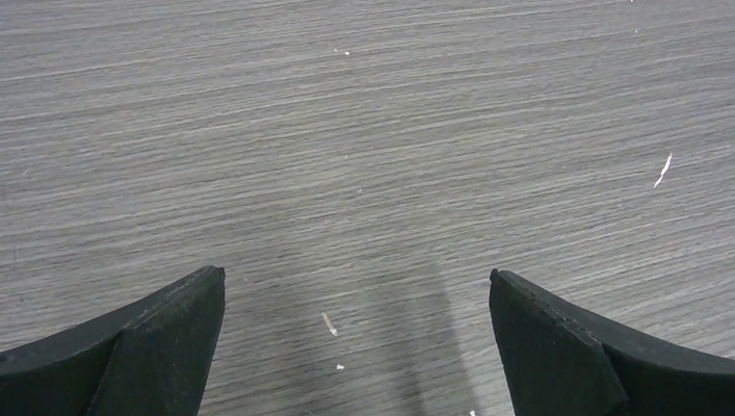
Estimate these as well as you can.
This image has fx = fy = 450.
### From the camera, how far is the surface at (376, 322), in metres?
approximately 0.186 metres

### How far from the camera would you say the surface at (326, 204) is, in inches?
approximately 8.2 inches

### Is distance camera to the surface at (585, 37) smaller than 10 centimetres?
nope

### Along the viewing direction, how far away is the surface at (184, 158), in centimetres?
approximately 21.3 centimetres

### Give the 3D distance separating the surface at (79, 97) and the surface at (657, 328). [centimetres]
approximately 29.3 centimetres

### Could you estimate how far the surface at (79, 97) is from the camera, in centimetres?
approximately 22.4 centimetres

